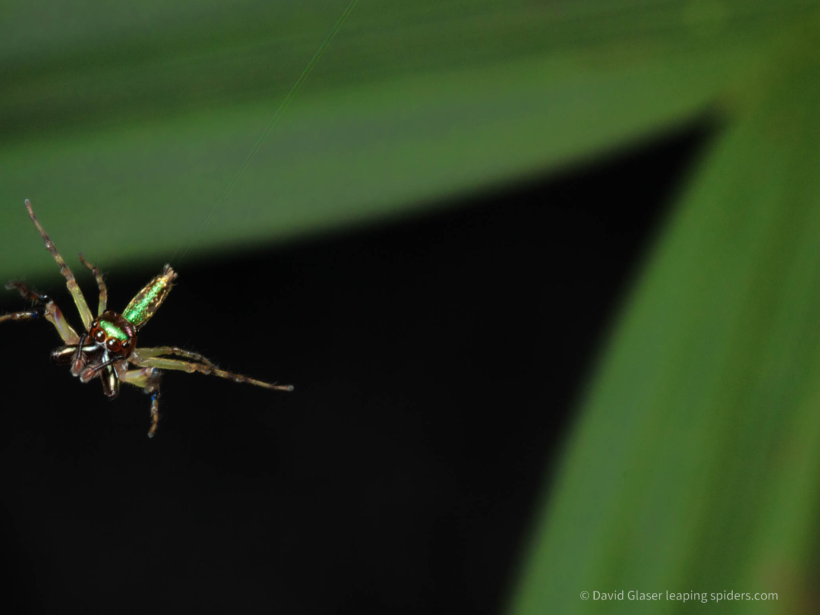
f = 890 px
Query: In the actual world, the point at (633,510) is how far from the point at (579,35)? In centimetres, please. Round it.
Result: 2 centimetres or so.
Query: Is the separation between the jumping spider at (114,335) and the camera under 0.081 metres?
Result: Yes
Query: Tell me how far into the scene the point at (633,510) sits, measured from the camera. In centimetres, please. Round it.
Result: Its depth is about 4 centimetres.
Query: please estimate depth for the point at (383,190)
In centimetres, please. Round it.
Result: Somewhere near 4 centimetres.
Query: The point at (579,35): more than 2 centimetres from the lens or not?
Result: Yes
